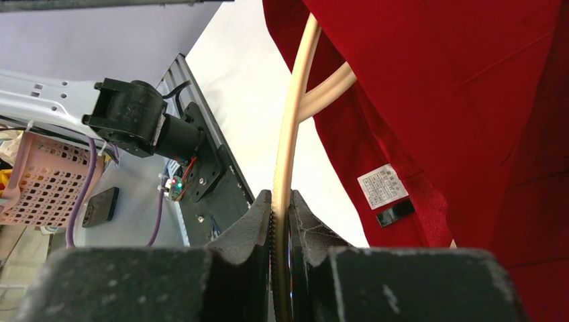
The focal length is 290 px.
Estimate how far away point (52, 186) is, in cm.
69.7
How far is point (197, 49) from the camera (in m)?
0.605
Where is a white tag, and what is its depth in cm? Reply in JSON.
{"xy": [384, 189], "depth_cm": 23.6}
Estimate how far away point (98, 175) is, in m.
0.748
